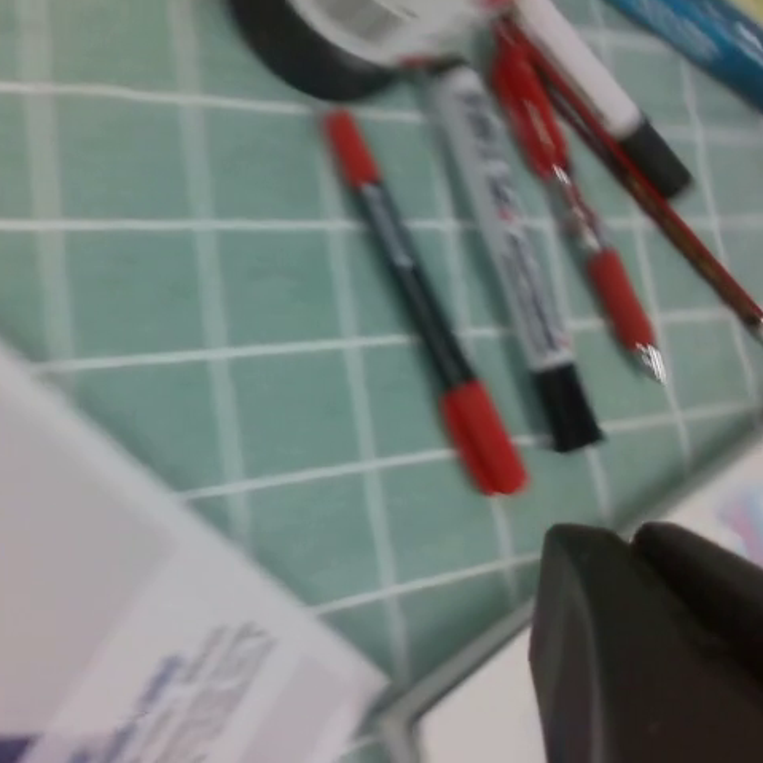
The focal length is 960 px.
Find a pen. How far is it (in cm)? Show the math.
Pixel: (491, 459)
Endpoints: (325, 120), (507, 493)
Size in pixels = √((507 − 325)² + (493 − 120)²) = 415 px
Real size ≈ 13.3 cm
Depth = focal length × real size ÷ size in pixels = 960 × 13.3 ÷ 415 = 30.8 cm
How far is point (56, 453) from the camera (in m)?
0.247
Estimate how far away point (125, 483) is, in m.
0.254
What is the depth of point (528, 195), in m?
0.353
